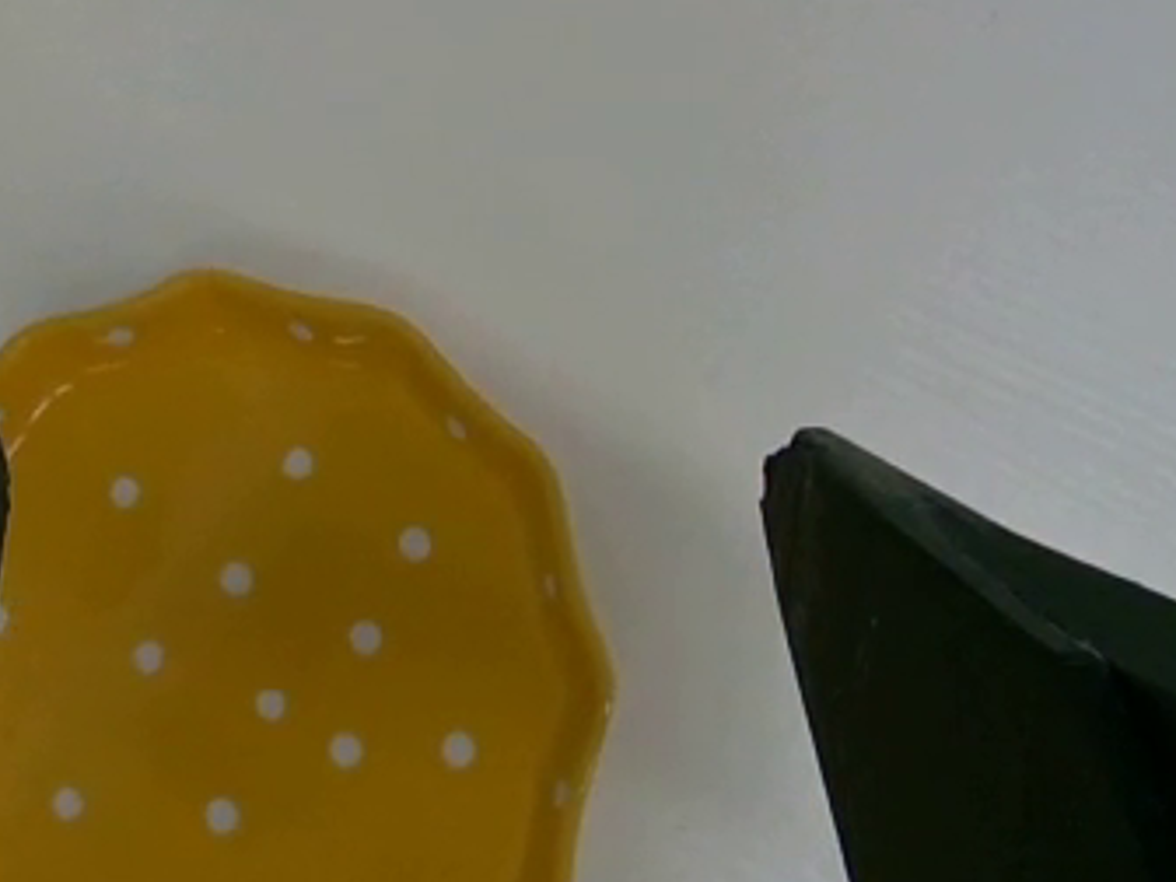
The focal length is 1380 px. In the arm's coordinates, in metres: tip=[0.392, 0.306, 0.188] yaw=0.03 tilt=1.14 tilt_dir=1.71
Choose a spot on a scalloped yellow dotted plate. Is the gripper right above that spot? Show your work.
Scalloped yellow dotted plate: at (292, 712)
Going straight down, the gripper lands at: (562, 555)
Error right in the image: about -0.068 m
Error up in the image: about -0.035 m
Image right, in the arm's axes = (cos(yaw), sin(yaw)) = (cos(0.03), sin(0.03)) = (1.000, 0.030)
Image up, in the arm's axes = (-sin(yaw), cos(yaw)) = (-0.030, 1.000)
Move = error right * image right + error up * image up = -0.068 * (1.000, 0.030) + (-0.035) * (-0.030, 1.000) = (-0.067, -0.037) m
New position = tip + move = (0.392, 0.306) + (-0.067, -0.037) = (0.325, 0.269) m
Distance to move = sqrt((-0.067)^2 + (-0.037)^2) = 0.077 m
Lined up (within 0.02 m)? 0.077 >= 0.02, so no
